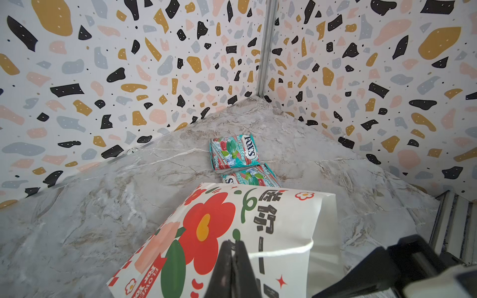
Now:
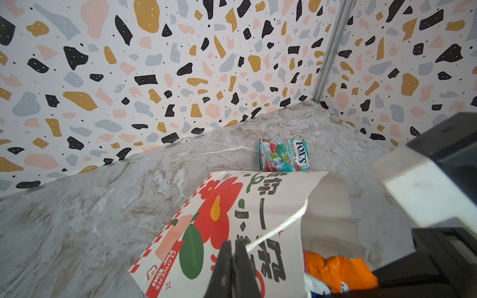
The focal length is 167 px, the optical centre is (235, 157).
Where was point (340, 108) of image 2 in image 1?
[281, 100]
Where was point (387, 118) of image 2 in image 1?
[317, 105]
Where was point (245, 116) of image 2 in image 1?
[195, 117]
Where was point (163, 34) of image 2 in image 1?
[80, 37]
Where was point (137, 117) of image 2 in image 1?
[63, 134]
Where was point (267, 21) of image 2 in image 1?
[200, 22]
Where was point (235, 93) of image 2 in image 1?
[180, 95]
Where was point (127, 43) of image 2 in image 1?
[32, 49]
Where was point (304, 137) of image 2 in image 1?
[252, 131]
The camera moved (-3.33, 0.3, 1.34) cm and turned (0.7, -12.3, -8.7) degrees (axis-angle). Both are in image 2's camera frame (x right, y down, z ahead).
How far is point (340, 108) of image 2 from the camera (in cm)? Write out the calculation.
Same point in image 1: (281, 100)
Lens distortion: small
With the camera's turn undone = (281, 100) rotated by (-0.7, 12.3, 8.7) degrees = (331, 108)
Parallax in x = 331 − 340 = -9 px, too small to triangulate
Estimated depth ≈ 70.9 cm
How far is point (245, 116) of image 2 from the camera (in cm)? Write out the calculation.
Same point in image 1: (195, 117)
Lens distortion: small
With the camera's turn undone = (195, 117) rotated by (-0.7, 12.3, 8.7) degrees = (238, 117)
Parallax in x = 238 − 245 = -7 px, too small to triangulate
Estimated depth ≈ 68.3 cm
